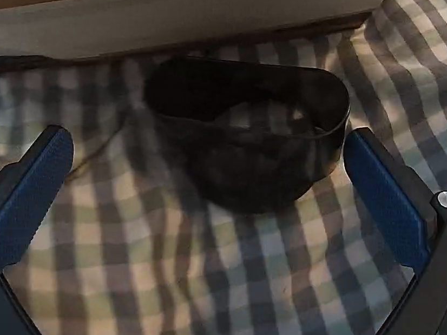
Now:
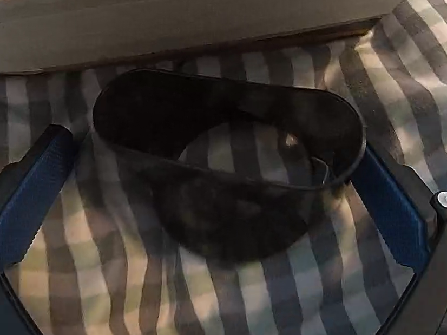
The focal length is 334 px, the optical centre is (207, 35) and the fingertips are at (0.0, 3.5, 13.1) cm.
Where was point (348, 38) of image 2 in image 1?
[344, 31]
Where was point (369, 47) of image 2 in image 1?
[362, 38]
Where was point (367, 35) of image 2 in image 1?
[361, 28]
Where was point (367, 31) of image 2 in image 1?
[360, 24]
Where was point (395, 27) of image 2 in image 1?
[383, 20]
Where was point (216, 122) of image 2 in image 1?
[239, 101]
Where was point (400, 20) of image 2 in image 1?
[387, 14]
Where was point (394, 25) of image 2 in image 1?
[383, 18]
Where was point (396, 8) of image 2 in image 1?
[384, 4]
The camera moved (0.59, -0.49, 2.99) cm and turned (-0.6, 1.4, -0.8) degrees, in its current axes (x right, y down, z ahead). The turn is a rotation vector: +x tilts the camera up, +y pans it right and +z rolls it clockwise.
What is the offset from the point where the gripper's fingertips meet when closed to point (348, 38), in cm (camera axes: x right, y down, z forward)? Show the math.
Same point in image 1: (344, 31)
Lens distortion: significant, but it mostly cancels in the depth
Without the rotation = (344, 31) rotated by (0.6, -1.4, 0.8) degrees = (335, 29)
Disparity in x = 335 - 348 = -13 px
Pixels from centre = 335 - 207 = 128 px
Depth = (focal length · move right - pixels from centre · move ahead) / disparity = (334 · 0.59 - 128 · 2.99) / (-13) = (197.06 - 382.72) / (-13) = -185.66 / (-13) = 14.3 cm
Right of the camera ≈ 6.4 cm
Down from the camera ≈ 0.1 cm
From the fingertips = (right, down, depth) - fingertips = (6.4, 0.1, 14.3) - (0.0, 3.5, 13.1) = (6.4, -3.4, 1.2) cm
Is that point where the fingertips would close? no
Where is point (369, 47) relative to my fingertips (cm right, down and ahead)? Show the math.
Same point in image 1: (362, 38)
Lens distortion: significant, but it mostly cancels in the depth
Without the rotation = (362, 38) rotated by (0.6, -1.4, 0.8) degrees = (352, 37)
Disparity in x = 352 - 369 = -17 px
Pixels from centre = 352 - 207 = 145 px
Depth = (focal length · move right - pixels from centre · move ahead) / disparity = (334 · 0.59 - 145 · 2.99) / (-17) = (197.06 - 433.55) / (-17) = -236.49 / (-17) = 13.9 cm
Right of the camera ≈ 7.3 cm
Down from the camera ≈ 0.5 cm
From the fingertips = (right, down, depth) - fingertips = (7.3, 0.5, 13.9) - (0.0, 3.5, 13.1) = (7.3, -3.0, 0.8) cm
Is that point where the fingertips would close? no
